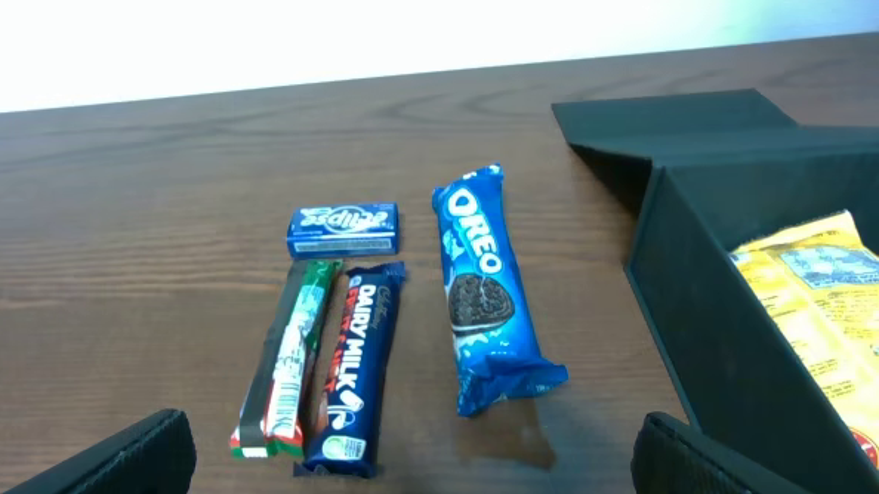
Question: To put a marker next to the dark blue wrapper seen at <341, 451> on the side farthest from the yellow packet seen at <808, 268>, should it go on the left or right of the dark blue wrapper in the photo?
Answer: Left

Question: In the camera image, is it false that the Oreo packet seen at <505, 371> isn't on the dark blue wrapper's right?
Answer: Yes

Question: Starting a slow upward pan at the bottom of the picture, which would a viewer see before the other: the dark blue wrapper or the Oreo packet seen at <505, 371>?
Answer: The dark blue wrapper

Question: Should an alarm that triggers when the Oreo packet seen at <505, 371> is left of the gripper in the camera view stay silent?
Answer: Yes

